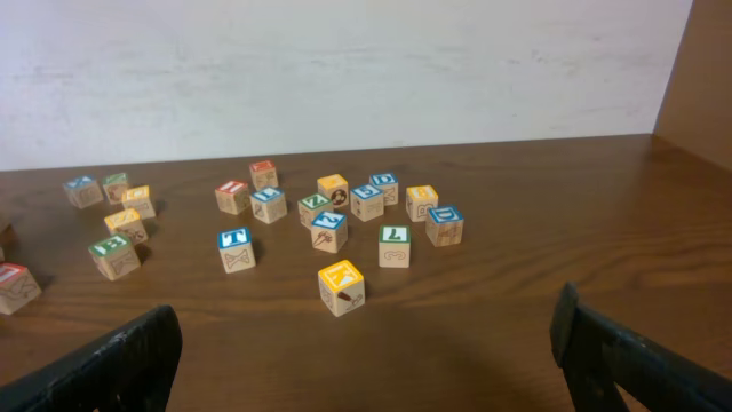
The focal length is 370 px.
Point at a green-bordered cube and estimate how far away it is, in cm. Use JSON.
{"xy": [395, 235], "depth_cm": 35.9}
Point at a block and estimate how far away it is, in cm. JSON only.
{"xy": [339, 278], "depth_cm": 31.1}
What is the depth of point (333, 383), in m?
0.263
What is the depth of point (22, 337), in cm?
31.1
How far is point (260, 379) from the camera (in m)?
0.268
